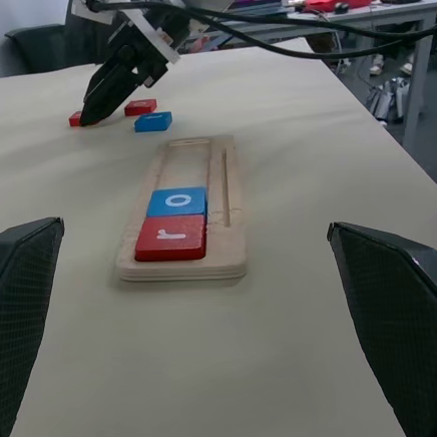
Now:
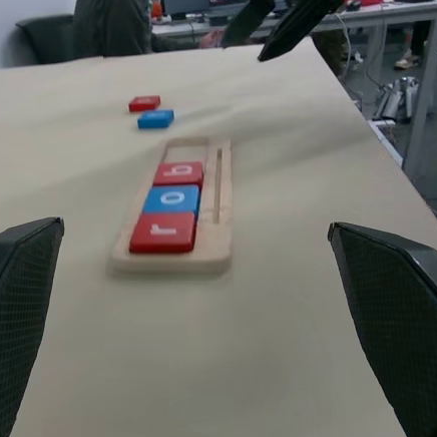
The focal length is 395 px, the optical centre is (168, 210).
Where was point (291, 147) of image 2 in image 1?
[297, 145]
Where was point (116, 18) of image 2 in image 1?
[107, 25]
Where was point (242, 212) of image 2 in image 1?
[252, 213]
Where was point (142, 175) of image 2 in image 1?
[143, 179]
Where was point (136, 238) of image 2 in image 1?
[142, 243]
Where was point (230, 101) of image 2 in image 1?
[228, 102]
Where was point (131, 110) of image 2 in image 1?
[127, 114]
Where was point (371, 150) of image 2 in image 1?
[381, 145]
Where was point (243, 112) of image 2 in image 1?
[243, 112]
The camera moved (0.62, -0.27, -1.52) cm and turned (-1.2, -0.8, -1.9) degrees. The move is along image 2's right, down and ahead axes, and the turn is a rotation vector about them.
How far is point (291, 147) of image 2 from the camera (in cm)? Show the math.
Same point in image 1: (297, 145)
Lens distortion: small
Corrected for the turn = (297, 145) rotated by (1.2, 0.8, 1.9) degrees = (306, 141)
Parallax in x = 306 - 291 = 15 px
Pixels from centre = 306 - 168 = 138 px
Depth = (focal length × move right - pixels from centre × move ahead) / parallax = (395 × 0.62 - 138 × (-1.52)) / 15 = (244.9 - (-209.76)) / 15 = 454.66 / 15 = 30.3 cm
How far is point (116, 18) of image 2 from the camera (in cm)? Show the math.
Same point in image 1: (107, 25)
Lens distortion: small
Corrected for the turn = (107, 25) rotated by (1.2, 0.8, 1.9) degrees = (118, 13)
Parallax in y = 13 - 18 = -5 px, too small to triangulate
Depth by eye ≈ 89.8 cm
